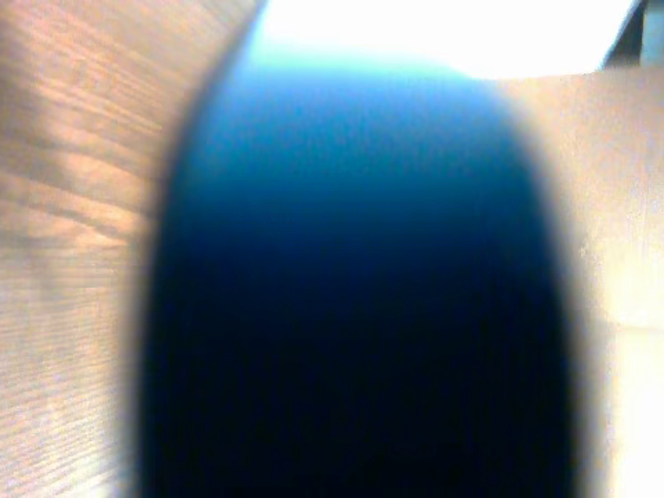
nearer to lens (the point at (645, 85) / the point at (31, 321)):
the point at (31, 321)
real distance the point at (18, 469) to the point at (25, 68):
21.5 cm
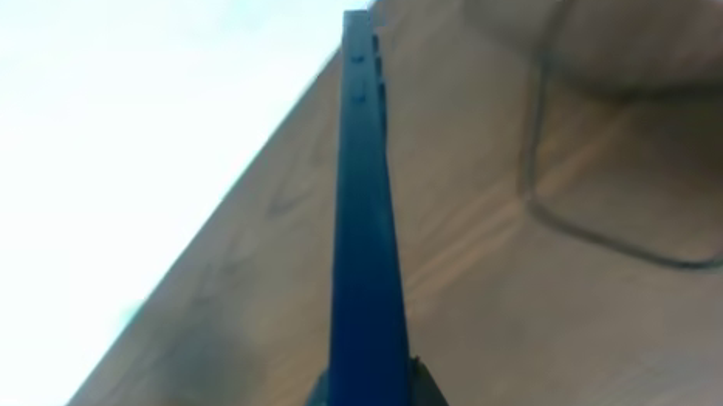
nearer to lens (the point at (183, 95) / the point at (669, 369)):
the point at (669, 369)
real distance the point at (644, 236) to the point at (641, 275):
2.7 cm
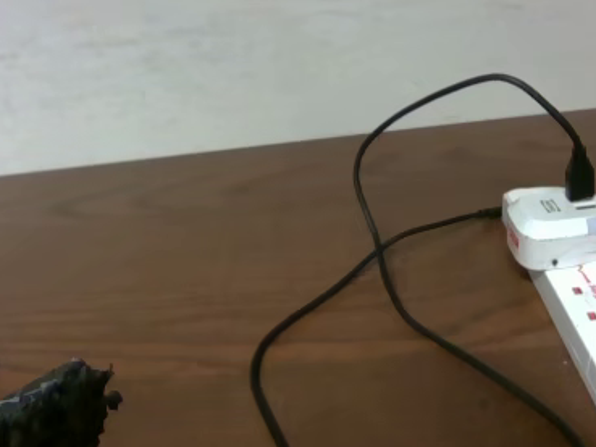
nearer to lens (the point at (71, 100) / the point at (31, 342)):
the point at (31, 342)
real distance the point at (551, 310) to the point at (478, 168):
20.7 cm
